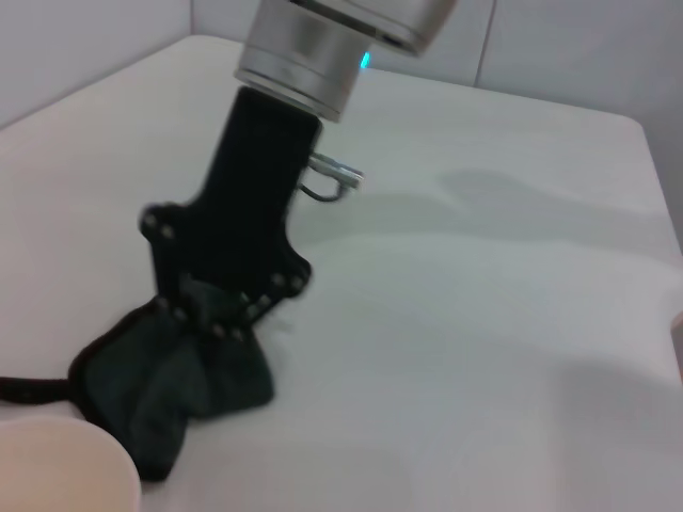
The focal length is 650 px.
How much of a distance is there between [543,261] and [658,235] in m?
0.132

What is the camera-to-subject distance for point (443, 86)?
83.5 cm

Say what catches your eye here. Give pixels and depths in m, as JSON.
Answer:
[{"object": "crumpled rag", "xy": [161, 387], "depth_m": 0.342}]

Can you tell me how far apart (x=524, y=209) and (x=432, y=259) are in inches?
5.22

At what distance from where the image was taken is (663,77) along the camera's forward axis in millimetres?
775

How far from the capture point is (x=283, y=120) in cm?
31.8

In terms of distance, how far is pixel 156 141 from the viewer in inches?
24.05

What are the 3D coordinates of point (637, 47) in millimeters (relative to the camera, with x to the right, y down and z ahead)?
(355, -248, 769)

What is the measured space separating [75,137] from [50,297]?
239 millimetres

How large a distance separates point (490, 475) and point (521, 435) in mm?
36

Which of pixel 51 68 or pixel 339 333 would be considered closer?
pixel 339 333

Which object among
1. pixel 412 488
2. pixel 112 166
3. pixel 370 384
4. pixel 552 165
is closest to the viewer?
pixel 412 488

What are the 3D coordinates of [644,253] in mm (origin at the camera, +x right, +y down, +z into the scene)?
(253, -5, 538)

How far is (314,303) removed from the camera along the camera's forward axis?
434 millimetres

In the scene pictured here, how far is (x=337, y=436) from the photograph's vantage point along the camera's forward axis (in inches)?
13.48

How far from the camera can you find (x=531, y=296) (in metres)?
0.469

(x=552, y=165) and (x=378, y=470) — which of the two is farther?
(x=552, y=165)

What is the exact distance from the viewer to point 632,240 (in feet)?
1.813
